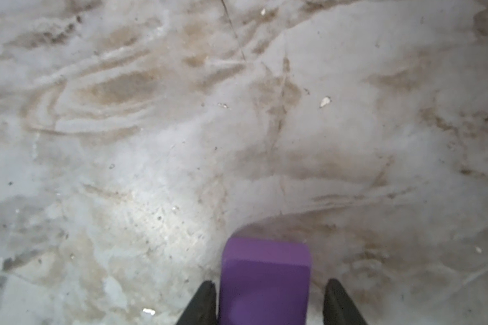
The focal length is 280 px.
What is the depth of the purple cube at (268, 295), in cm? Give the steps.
True span ≈ 2.8 cm
Edges: (219, 292), (308, 299)
Apparent span = √((308 − 219)² + (299 − 292)²) = 89 px
Distance from the camera = focal length × true span ÷ apparent span = 280 × 2.8 ÷ 89 = 8.8 cm
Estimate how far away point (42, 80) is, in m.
0.102
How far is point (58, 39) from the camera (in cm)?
10.1
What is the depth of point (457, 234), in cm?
10.3
